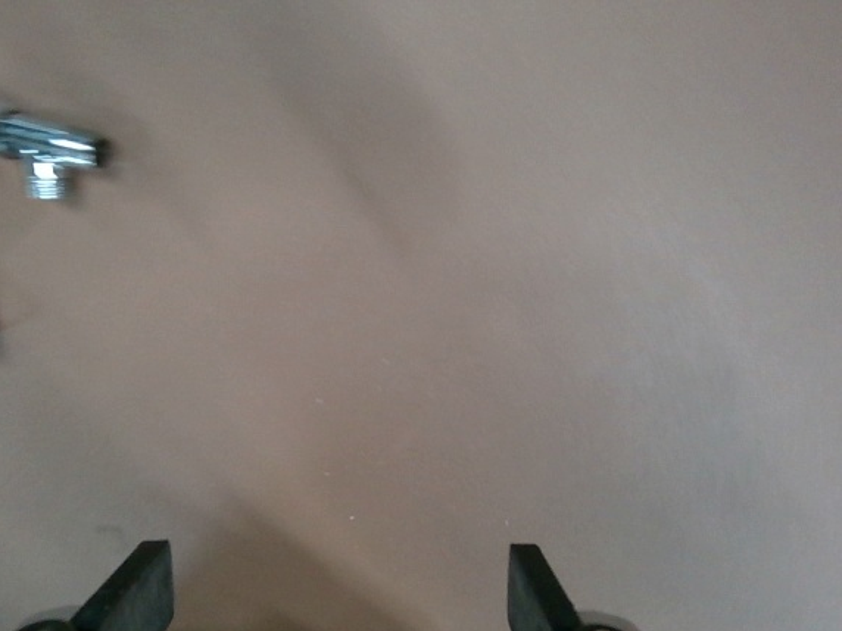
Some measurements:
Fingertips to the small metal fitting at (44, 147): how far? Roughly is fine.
10 inches.
